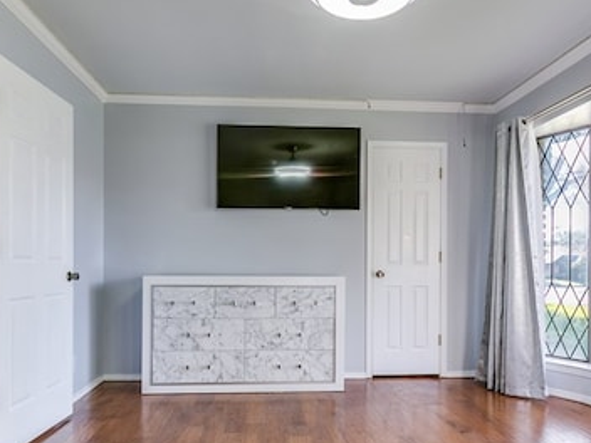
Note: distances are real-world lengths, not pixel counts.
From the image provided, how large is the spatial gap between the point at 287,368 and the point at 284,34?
2.41 metres

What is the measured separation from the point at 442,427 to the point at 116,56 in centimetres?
327

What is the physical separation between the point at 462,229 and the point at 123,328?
3.11 m

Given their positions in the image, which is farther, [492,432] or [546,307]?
[546,307]

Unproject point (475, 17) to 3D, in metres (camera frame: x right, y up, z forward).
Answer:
(1.02, 1.14, 2.81)

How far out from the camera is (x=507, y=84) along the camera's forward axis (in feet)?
12.7

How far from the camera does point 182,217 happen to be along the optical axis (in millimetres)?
4162

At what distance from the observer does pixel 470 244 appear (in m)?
4.30

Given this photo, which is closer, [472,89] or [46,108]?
[46,108]

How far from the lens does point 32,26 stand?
2.86 metres

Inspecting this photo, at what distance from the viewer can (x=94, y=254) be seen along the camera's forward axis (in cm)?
390

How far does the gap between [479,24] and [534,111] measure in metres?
1.20

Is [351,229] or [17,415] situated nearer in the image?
[17,415]

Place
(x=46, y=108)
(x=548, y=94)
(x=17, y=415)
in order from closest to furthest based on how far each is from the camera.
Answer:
(x=17, y=415) < (x=46, y=108) < (x=548, y=94)

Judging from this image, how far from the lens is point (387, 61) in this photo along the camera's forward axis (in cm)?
343

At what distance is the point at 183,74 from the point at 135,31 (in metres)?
0.70

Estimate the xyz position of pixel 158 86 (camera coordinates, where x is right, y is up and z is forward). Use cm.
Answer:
(-111, 108, 397)

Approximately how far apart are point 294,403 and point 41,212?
6.92 feet

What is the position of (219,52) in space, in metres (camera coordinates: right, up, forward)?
(-0.51, 1.11, 3.30)

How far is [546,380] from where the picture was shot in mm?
3648

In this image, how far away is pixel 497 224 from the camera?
391 cm

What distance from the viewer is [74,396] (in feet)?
11.3

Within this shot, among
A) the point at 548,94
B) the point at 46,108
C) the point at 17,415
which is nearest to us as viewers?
the point at 17,415
